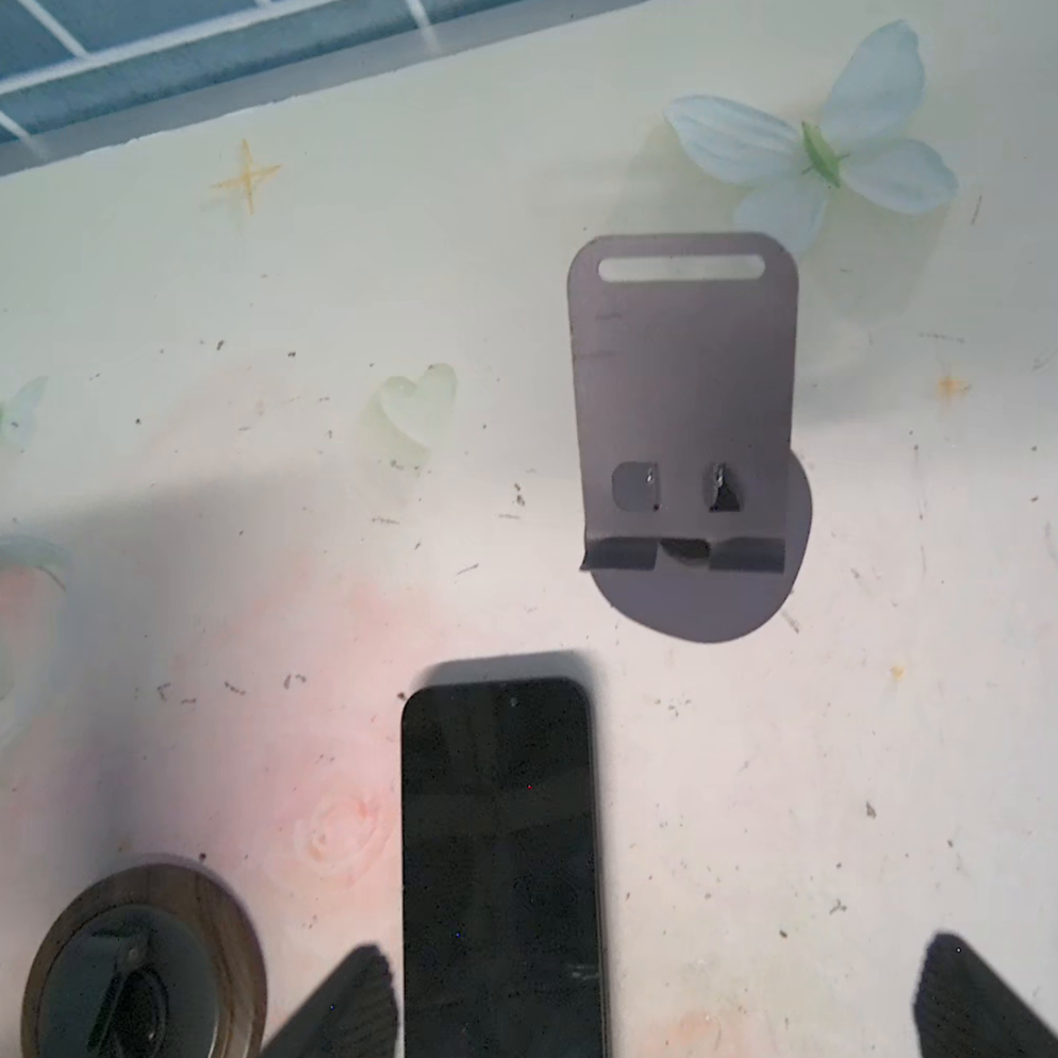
<question>Would a ruler show the empty grey stand as wider than 3 centimeters?</question>
<answer>yep</answer>
<question>What distance separates the empty grey stand from the camera? Reply in plain English.</question>
<answer>19.8 centimeters or so.</answer>
